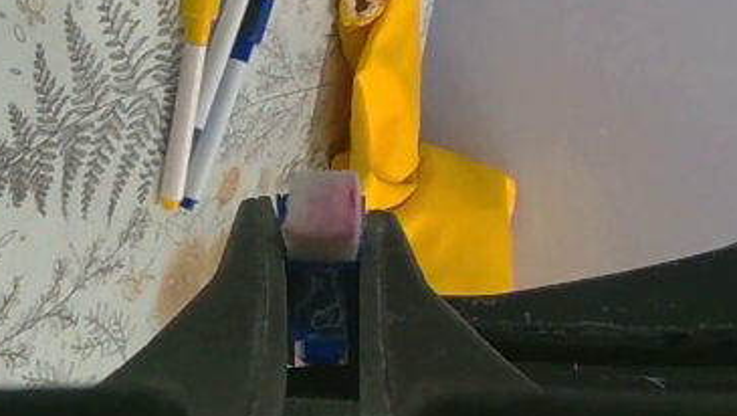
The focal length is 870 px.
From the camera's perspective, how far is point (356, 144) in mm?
536

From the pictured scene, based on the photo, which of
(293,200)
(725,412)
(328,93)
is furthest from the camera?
(328,93)

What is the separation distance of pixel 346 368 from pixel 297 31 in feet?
1.203

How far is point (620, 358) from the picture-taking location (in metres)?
0.160

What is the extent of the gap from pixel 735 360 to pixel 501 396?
0.455ft

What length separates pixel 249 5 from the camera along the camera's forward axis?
386 mm

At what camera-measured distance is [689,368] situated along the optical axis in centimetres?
15.9

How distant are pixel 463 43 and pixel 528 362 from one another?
652 millimetres

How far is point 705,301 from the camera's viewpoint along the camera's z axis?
0.164 m

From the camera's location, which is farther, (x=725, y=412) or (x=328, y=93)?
(x=328, y=93)

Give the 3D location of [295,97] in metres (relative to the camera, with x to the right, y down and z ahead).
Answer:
(-0.042, -0.063, 0.489)

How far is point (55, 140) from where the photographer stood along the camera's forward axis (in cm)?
29.3

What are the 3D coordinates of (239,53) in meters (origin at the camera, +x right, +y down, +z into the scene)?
(-0.059, -0.071, 0.390)

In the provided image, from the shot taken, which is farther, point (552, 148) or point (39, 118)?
point (552, 148)

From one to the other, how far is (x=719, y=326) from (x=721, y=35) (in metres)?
0.623

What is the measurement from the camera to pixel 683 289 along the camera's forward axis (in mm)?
166

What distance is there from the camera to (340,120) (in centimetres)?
57.5

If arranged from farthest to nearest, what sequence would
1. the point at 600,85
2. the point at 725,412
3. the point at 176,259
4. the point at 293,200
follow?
the point at 600,85, the point at 176,259, the point at 293,200, the point at 725,412

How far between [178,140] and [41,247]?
0.263ft

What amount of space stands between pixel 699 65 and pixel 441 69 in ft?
0.729

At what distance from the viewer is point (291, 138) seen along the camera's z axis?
1.643 feet

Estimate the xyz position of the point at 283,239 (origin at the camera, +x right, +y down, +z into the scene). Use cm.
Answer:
(-1.2, 0.4, 12.1)

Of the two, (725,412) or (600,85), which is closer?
(725,412)
